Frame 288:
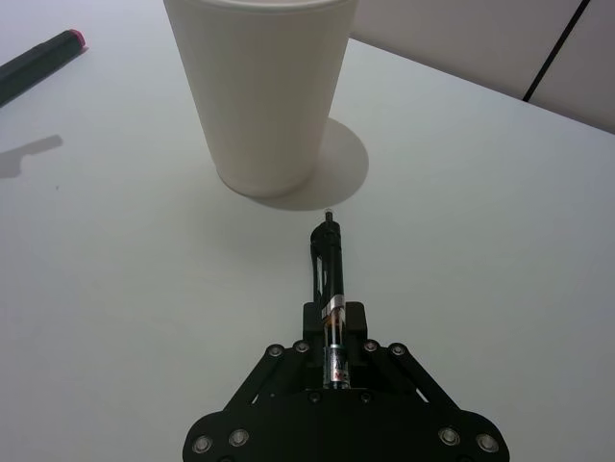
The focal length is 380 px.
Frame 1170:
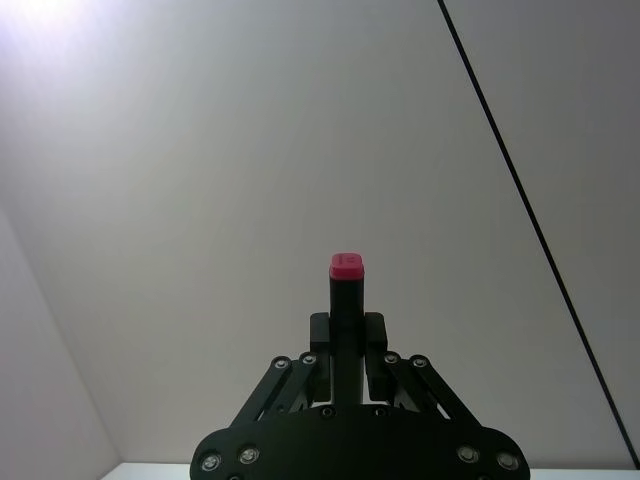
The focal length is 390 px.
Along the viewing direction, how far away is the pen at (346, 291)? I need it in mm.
156 mm
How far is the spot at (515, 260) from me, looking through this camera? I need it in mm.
362 mm
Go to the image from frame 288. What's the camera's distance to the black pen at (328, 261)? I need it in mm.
183 mm
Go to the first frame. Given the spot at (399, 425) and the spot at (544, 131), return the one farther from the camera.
The spot at (544, 131)
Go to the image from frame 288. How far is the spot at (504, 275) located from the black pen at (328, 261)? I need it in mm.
99 mm
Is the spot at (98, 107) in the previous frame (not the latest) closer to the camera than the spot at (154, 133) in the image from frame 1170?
Yes
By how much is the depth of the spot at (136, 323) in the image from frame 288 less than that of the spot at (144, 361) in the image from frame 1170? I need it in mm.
549 mm
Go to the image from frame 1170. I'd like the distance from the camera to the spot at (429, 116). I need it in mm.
367 mm
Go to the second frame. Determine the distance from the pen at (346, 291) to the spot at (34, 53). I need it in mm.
768 mm
